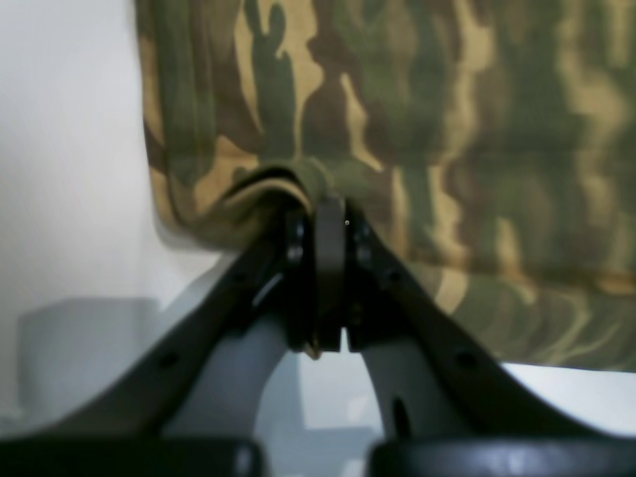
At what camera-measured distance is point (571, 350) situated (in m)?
0.150

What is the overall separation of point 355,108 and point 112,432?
0.409 feet

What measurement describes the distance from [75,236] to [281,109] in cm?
8.7

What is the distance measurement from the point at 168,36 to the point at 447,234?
0.418 feet

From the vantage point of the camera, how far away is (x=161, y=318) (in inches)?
5.18

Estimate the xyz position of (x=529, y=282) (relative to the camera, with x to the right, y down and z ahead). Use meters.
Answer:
(0.090, 0.019, 0.151)

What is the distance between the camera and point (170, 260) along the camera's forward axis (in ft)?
0.435

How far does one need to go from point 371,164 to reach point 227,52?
0.066 metres

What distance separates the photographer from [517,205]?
0.152 meters

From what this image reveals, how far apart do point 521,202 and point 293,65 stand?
109 millimetres

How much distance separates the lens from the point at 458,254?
0.146 metres

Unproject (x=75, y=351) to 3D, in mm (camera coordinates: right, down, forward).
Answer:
(-86, 40, 127)

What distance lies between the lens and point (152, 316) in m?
0.131

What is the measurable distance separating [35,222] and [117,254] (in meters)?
0.030

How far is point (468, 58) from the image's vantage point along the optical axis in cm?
15.1

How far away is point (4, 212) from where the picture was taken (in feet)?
0.412

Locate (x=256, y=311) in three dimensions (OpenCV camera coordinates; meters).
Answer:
(-0.014, 0.016, 0.080)

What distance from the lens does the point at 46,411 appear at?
0.409 feet
